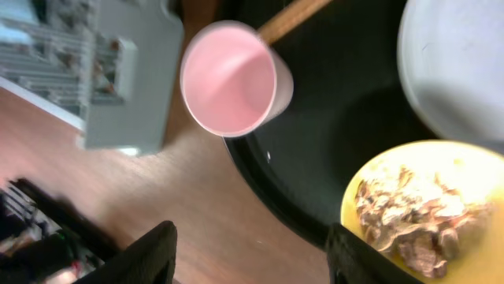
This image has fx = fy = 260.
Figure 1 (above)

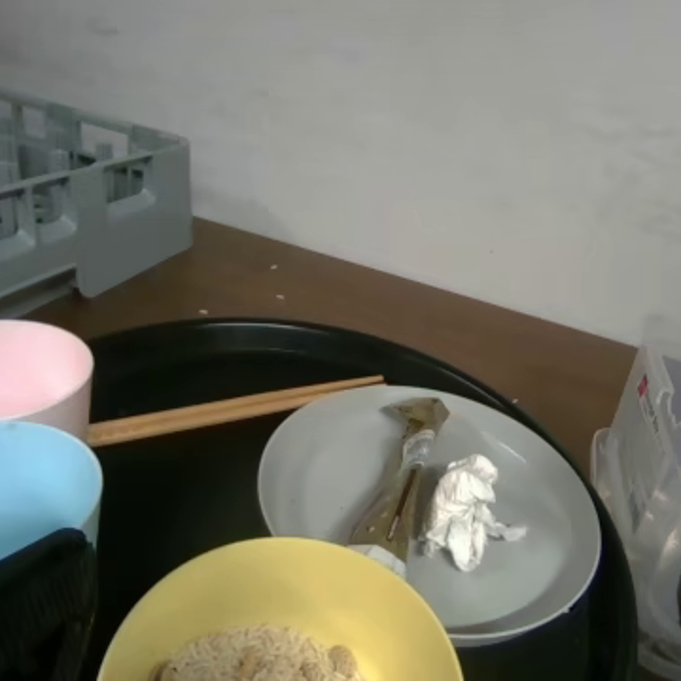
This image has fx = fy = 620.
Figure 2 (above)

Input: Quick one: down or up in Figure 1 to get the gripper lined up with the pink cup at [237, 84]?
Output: Up
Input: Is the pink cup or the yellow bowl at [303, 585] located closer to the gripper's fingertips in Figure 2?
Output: The yellow bowl
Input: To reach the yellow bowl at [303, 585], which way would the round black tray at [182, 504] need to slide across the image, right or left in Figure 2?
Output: Right
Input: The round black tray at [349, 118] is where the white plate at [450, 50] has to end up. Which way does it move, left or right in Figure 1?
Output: Left
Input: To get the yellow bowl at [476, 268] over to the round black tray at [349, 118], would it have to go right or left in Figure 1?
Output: Left
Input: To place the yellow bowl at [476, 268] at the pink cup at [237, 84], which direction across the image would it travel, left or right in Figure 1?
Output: Left
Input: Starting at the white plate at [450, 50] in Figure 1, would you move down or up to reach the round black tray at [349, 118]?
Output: Down
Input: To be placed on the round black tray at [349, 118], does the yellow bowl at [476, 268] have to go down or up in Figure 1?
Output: Up
